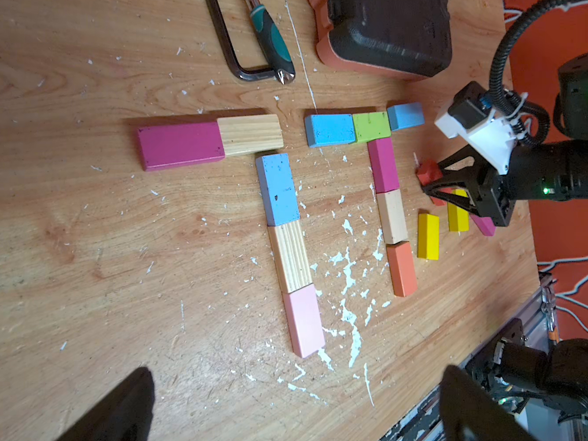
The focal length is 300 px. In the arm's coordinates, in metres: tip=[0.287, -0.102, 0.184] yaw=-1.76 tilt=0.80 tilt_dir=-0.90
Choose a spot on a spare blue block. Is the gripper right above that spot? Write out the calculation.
Spare blue block: pixel (404, 114)
Where the gripper would land: (177, 303)
Offset right in the picture ≈ 0.269 m
Offset up in the picture ≈ 0.201 m
Picture right, in the arm's axes = (cos(yaw), sin(yaw)) = (cos(-1.76), sin(-1.76)) = (-0.188, -0.982)
Picture up, in the arm's axes = (-sin(yaw), cos(yaw)) = (0.982, -0.188)
Move = offset right × picture right + offset up × picture up = 0.269 × (-0.188, -0.982) + 0.201 × (0.982, -0.188) = (0.147, -0.302) m
Target = tip + move = (0.287, -0.102) + (0.147, -0.302) = (0.434, -0.404) m
Length of the move = √(0.147² + (-0.302)²) = 0.336 m
Lined up (within 0.02 m)? 0.336 ≥ 0.02, so no
